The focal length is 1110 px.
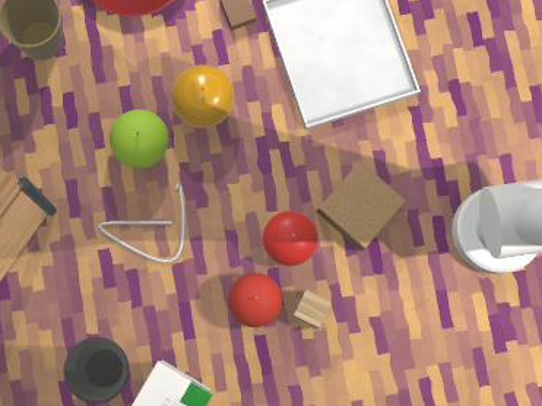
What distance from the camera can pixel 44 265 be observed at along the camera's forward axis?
4.530 ft

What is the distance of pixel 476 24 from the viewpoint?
1460 mm

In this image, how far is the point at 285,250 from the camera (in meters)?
1.34

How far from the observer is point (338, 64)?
1437 millimetres

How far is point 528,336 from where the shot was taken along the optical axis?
1.41 meters

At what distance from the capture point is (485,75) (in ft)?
4.76

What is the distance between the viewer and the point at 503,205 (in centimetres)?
123.7

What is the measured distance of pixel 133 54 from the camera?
56.06 inches

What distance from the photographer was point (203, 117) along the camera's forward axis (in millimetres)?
1358
